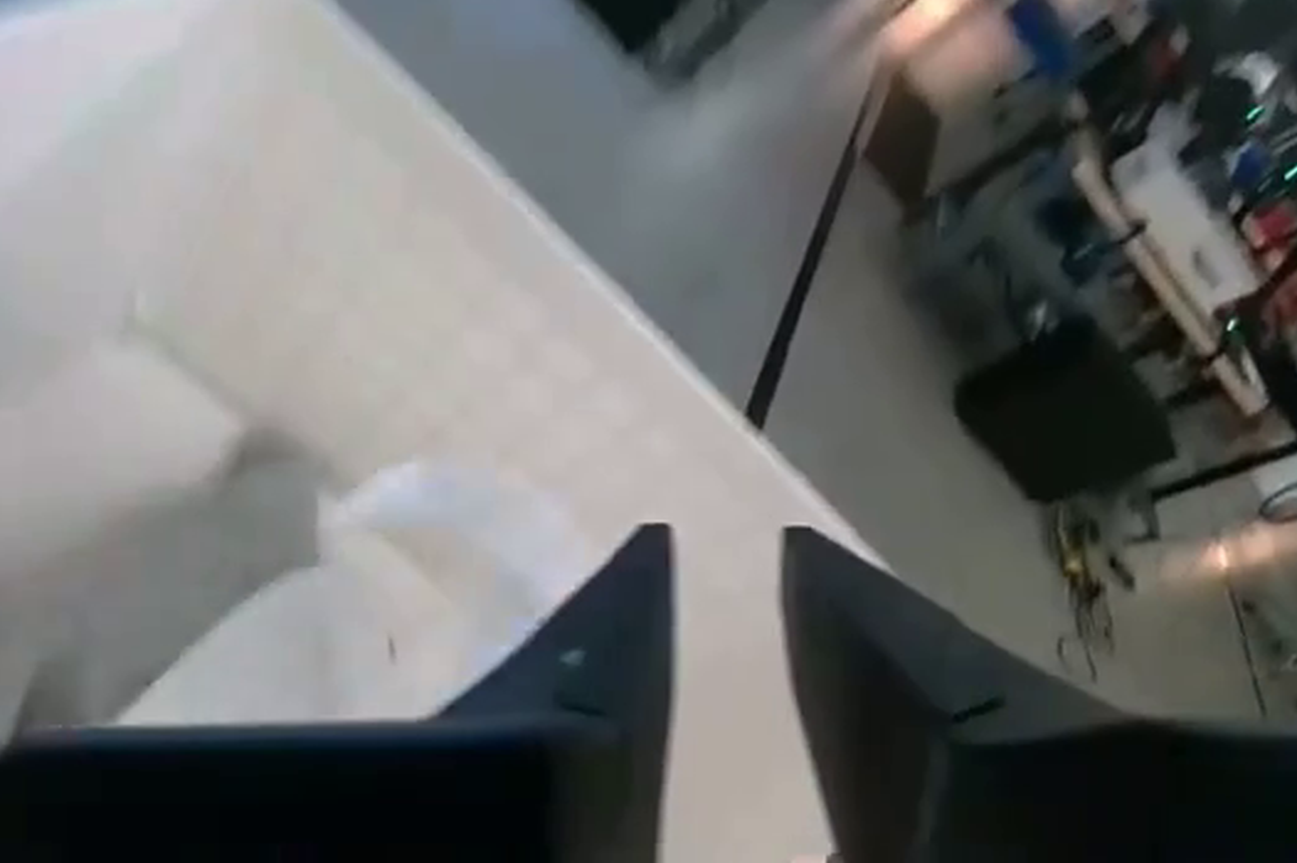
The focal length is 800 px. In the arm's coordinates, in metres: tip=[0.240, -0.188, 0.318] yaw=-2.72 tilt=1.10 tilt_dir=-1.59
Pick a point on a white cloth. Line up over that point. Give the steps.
White cloth: at (420, 531)
Going straight down, the gripper lands at: (184, 809)
Gap right in the picture ≈ 0.069 m
Gap up in the picture ≈ 0.136 m
Picture right, in the arm's axes = (cos(yaw), sin(yaw)) = (cos(-2.72), sin(-2.72)) = (-0.912, -0.409)
Picture up, in the arm's axes = (-sin(yaw), cos(yaw)) = (0.409, -0.912)
Move = gap right × picture right + gap up × picture up = 0.069 × (-0.912, -0.409) + 0.136 × (0.409, -0.912) = (-0.007, -0.152) m
Target = tip + move = (0.240, -0.188) + (-0.007, -0.152) = (0.233, -0.340) m
Length of the move = √((-0.007)² + (-0.152)²) = 0.152 m
Lined up before moving (within 0.02 m)? 0.152 ≥ 0.02, so no
